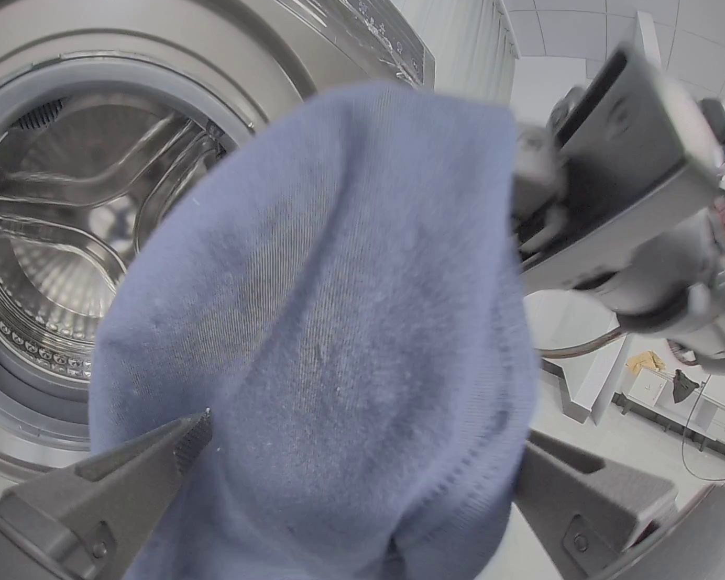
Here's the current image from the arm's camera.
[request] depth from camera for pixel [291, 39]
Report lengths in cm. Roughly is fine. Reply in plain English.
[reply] In camera coordinates, pixel [291, 39] has a depth of 17 cm.
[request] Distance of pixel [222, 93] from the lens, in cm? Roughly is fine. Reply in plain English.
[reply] The range from the camera to pixel [222, 93] is 16 cm.
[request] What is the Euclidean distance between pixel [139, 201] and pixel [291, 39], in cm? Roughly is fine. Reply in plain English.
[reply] The direct distance between pixel [139, 201] and pixel [291, 39] works out to 35 cm.
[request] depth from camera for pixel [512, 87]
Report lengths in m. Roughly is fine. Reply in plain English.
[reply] In camera coordinates, pixel [512, 87] has a depth of 2.11 m.
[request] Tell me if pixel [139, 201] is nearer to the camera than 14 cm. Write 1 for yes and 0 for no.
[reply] 0
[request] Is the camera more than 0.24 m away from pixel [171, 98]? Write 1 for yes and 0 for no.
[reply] 0
